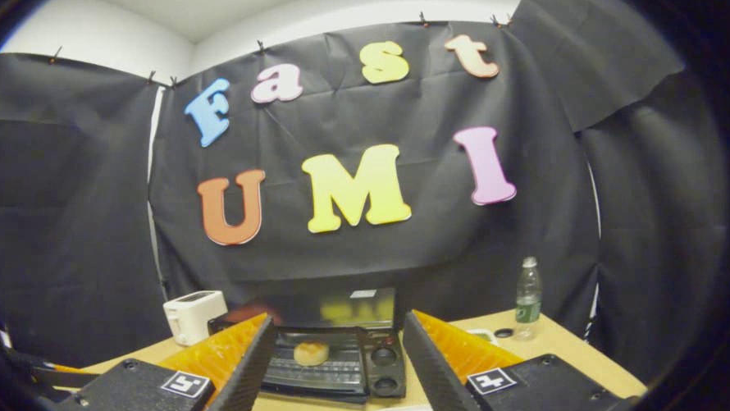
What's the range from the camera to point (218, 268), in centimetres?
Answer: The camera is separated from point (218, 268) by 92.1 centimetres.
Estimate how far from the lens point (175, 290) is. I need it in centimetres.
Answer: Point (175, 290) appears at a camera distance of 92.8 centimetres.
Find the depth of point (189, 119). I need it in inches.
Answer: The z-distance from the camera to point (189, 119) is 40.8 inches.
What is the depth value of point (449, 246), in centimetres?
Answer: Relative to the camera, point (449, 246) sits at a depth of 80.3 centimetres.
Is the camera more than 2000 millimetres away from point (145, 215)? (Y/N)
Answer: N
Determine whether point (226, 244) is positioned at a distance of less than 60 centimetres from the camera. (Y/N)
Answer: N
